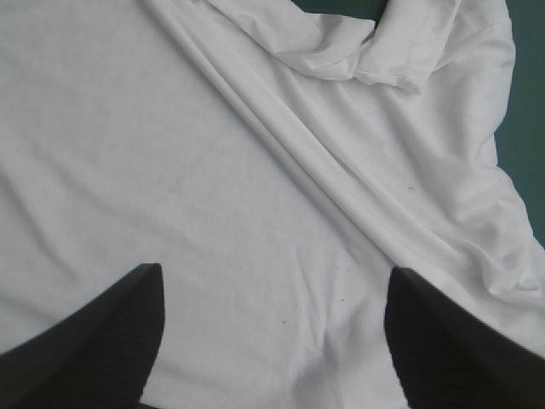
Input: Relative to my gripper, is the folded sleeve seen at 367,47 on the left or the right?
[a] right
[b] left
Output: a
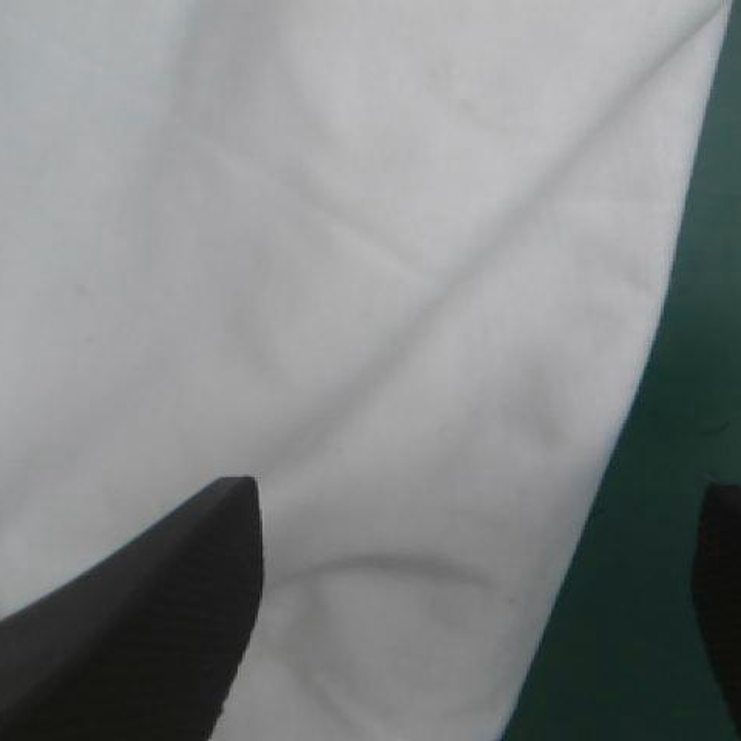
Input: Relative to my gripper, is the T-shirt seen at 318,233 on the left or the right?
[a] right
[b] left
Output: b
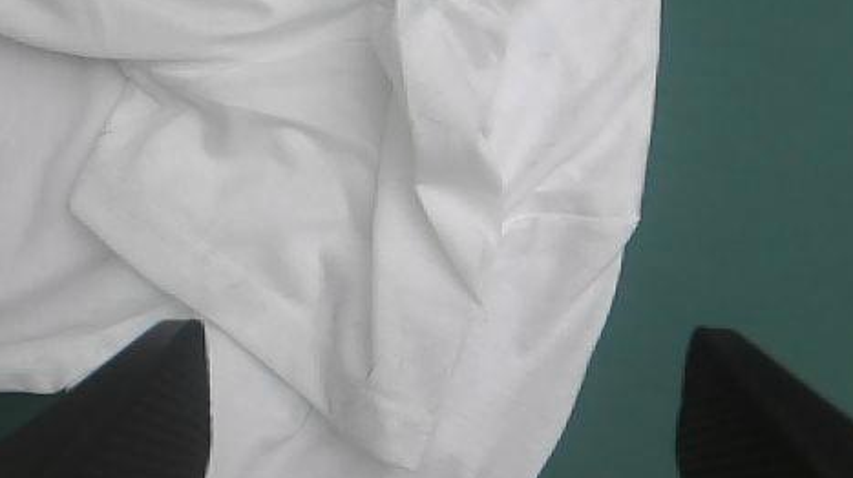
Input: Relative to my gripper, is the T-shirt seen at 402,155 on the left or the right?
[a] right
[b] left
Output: b
